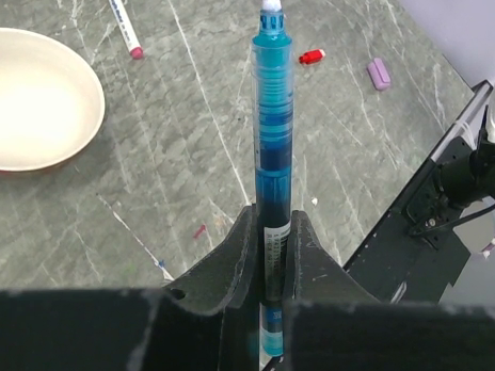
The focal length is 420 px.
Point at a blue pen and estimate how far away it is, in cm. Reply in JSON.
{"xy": [273, 86], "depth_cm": 9.3}
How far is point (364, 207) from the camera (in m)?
0.50
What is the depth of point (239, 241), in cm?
11.0
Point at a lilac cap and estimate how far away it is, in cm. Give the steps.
Pixel: (378, 70)
Edge pixels: (372, 60), (385, 88)
Size in pixels = sqrt((385 - 372)^2 + (88 - 60)^2) = 31 px
Actual size: about 4.5 cm
Depth = focal length * actual size / size in pixels = 420 * 4.5 / 31 = 61.0 cm
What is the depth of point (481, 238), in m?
0.58
